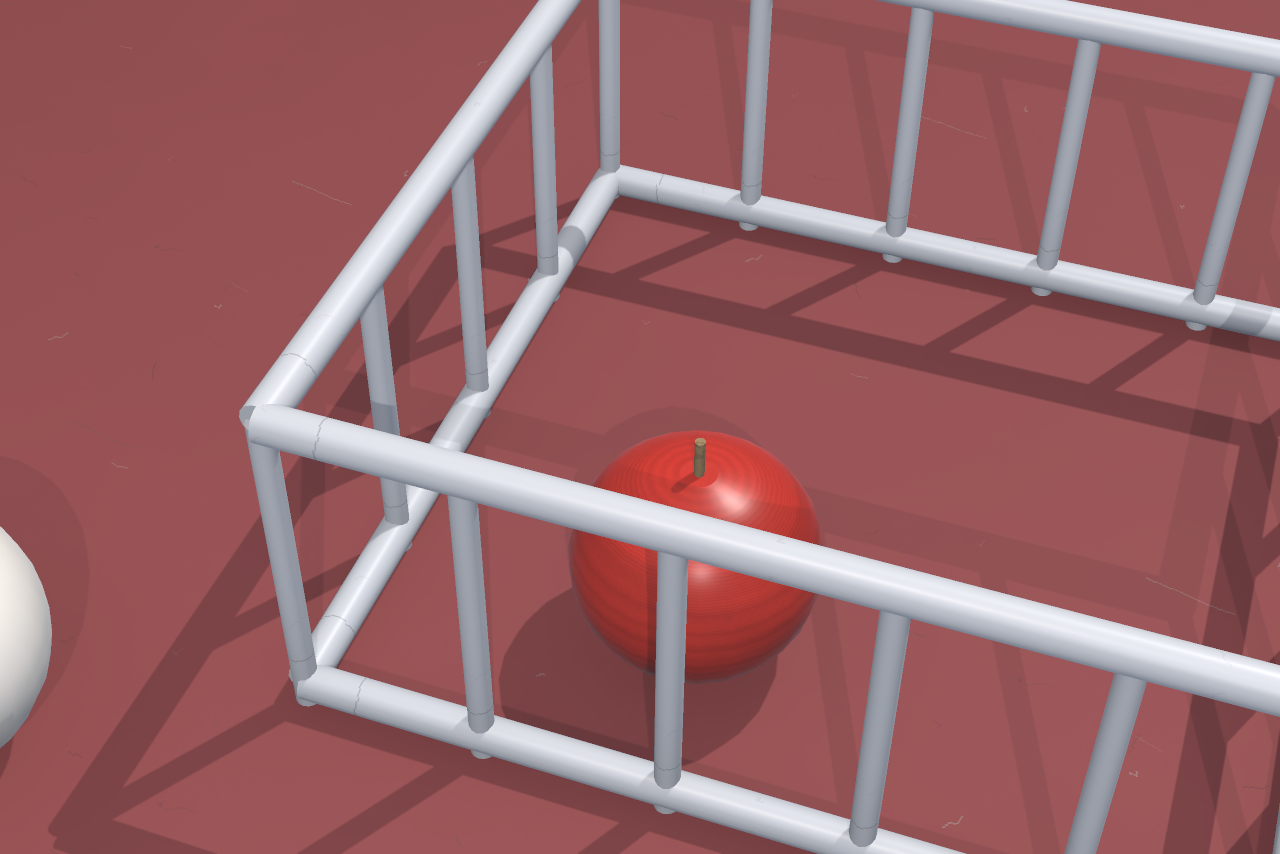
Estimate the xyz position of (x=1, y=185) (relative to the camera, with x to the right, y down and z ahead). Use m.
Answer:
(-0.200, -0.076, 0.609)

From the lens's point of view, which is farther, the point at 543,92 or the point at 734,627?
the point at 543,92

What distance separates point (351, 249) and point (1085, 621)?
298 mm

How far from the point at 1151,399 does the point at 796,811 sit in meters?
0.181

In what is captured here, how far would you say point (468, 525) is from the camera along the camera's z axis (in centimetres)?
39.8

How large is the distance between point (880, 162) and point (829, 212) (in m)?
0.046

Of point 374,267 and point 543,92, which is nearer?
point 374,267

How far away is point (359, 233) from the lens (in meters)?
0.593

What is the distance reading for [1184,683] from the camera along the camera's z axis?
0.354 meters

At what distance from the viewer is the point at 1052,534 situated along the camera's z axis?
0.505m

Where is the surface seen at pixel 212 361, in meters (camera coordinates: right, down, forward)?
(-0.121, -0.019, 0.551)

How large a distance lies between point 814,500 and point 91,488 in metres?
0.191

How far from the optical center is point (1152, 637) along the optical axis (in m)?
0.356

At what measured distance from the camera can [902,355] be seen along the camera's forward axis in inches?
21.82

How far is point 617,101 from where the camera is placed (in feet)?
1.907

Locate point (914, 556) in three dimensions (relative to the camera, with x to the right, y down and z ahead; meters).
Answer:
(0.070, 0.033, 0.499)

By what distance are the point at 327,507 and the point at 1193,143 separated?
307mm

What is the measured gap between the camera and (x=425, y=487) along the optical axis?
1.283 feet

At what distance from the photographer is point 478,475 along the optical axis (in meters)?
0.386

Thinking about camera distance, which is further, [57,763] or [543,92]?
[543,92]

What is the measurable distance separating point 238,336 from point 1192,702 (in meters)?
0.280
